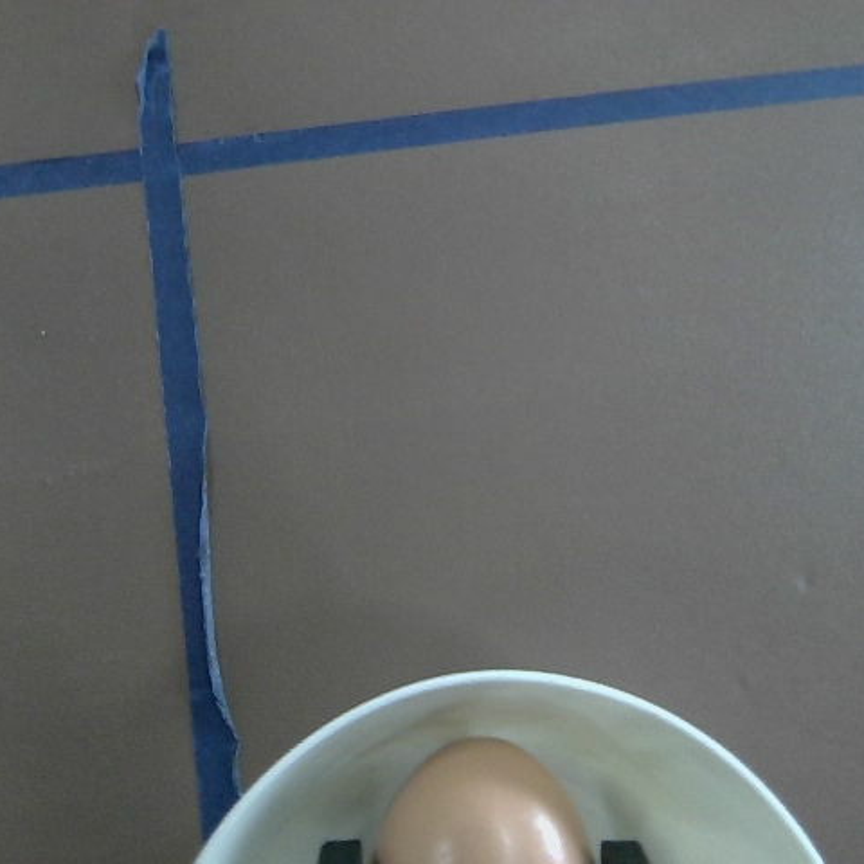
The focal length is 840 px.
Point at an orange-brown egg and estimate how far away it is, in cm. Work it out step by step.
Position in the image: (481, 807)
Edge pixels: (395, 801), (571, 801)
Apparent span = 571 - 395 = 176 px
Physical span ≈ 3.4 cm
Depth = focal length · physical span / apparent span = 840 · 3.4 / 176 = 16.2 cm
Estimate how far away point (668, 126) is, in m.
0.235
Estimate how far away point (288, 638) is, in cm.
19.4
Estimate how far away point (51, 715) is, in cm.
18.7
